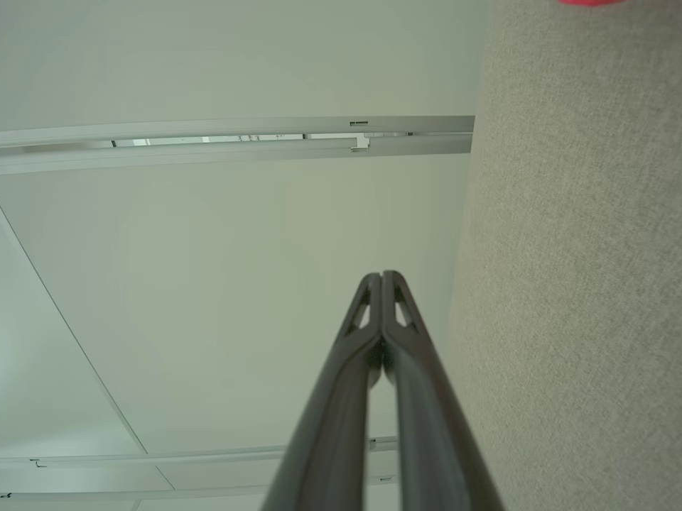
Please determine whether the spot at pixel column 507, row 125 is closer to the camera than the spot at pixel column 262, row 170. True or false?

True

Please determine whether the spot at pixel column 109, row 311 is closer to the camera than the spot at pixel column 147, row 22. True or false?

False

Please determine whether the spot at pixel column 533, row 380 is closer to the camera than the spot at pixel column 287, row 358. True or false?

True

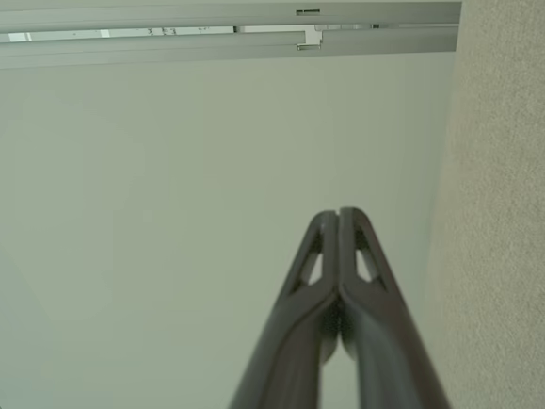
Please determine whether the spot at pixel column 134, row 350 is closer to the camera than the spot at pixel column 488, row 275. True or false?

False

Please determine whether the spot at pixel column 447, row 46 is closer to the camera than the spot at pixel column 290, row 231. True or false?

True

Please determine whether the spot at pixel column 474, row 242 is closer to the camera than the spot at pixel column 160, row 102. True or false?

True

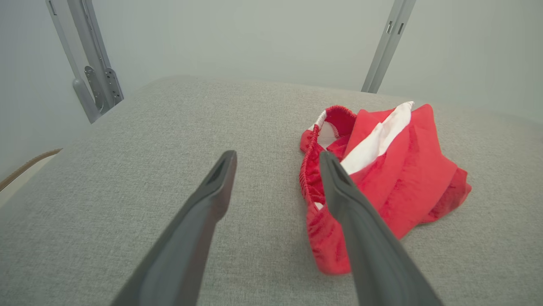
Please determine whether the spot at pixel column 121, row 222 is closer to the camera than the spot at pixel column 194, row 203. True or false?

False

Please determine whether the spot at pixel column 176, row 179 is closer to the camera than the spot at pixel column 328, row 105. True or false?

True

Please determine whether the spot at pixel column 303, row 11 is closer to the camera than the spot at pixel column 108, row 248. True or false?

False

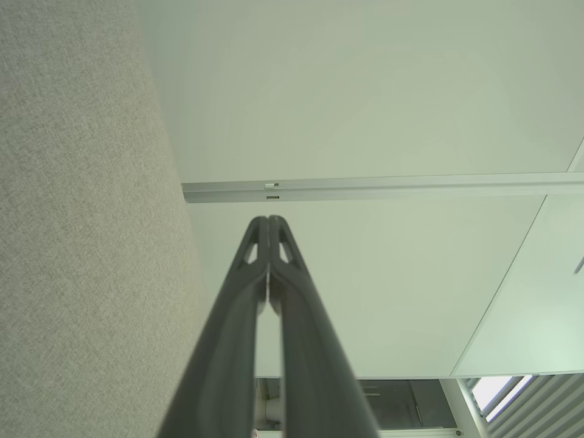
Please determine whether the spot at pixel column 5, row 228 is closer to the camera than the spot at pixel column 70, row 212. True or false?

True

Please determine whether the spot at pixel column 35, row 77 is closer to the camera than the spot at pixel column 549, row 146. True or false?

True

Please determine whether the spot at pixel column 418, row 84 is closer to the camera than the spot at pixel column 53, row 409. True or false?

False

